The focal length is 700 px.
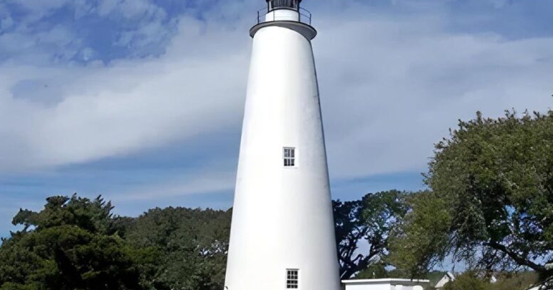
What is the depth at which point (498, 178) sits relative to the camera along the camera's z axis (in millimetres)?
13830

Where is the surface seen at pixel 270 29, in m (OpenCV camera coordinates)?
(-0.30, -5.22, 31.45)

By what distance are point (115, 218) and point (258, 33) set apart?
819 inches

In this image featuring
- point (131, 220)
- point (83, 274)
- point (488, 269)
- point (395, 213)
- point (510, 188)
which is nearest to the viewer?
point (510, 188)

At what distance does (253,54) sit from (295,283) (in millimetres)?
10511

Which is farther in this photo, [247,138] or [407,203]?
[247,138]

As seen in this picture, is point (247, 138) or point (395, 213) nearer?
point (247, 138)

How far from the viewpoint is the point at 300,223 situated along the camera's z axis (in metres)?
29.4

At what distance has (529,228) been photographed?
14207 millimetres

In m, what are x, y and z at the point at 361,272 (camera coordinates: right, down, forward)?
(5.25, 7.86, 42.88)

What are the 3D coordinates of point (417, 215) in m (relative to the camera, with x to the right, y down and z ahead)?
(3.14, 1.58, 15.57)

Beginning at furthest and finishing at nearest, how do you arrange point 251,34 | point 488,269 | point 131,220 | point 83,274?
point 131,220 → point 251,34 → point 83,274 → point 488,269

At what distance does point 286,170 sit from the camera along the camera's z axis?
97.3 feet

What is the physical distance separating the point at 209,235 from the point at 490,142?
1326 inches

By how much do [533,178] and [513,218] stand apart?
1.70 metres

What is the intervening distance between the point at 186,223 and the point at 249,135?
930 inches

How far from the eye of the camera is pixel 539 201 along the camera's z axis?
12.9 m

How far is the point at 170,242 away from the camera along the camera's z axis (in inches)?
1787

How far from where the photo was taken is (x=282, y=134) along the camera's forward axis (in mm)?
29915

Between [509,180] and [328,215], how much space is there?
1725 centimetres

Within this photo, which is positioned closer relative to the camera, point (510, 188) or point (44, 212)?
point (510, 188)

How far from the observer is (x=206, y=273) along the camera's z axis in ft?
139

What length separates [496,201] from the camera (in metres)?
14.7
